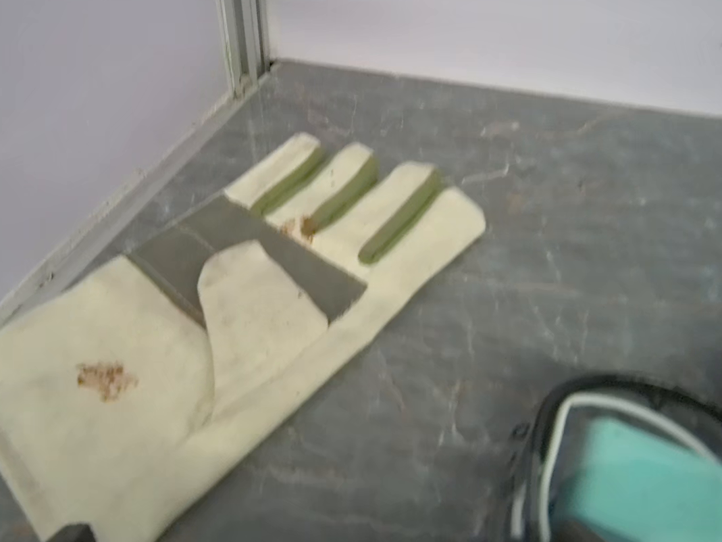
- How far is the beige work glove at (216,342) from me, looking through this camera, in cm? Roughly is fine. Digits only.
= 20
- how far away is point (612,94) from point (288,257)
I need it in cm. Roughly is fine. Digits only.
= 33
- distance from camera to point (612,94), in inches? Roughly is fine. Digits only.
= 16
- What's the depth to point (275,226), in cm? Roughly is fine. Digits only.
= 26
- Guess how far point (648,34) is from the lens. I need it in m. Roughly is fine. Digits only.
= 0.41
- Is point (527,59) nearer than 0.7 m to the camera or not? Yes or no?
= yes
